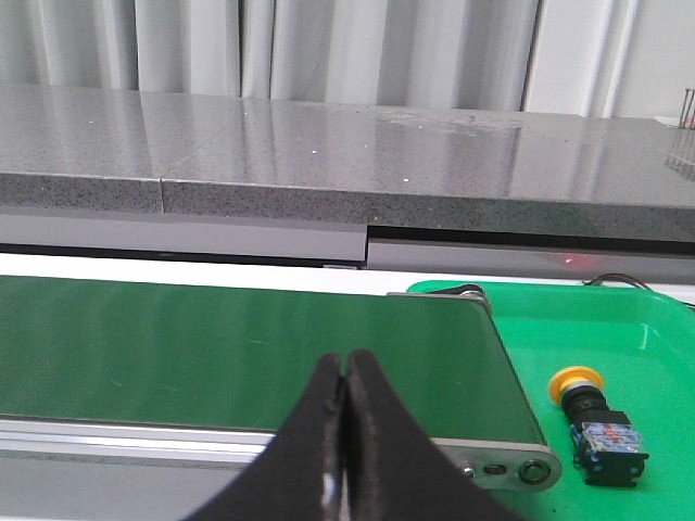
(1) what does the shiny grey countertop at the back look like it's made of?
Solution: polished stone, like granite
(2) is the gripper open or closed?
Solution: it looks closed, with the fingertips together.
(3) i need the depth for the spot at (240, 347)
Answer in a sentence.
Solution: The z-distance from the camera to the spot at (240, 347) is 33.9 cm.
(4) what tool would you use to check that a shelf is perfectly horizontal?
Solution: a spirit level
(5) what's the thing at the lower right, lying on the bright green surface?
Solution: a small dark object with an orange ring on one end
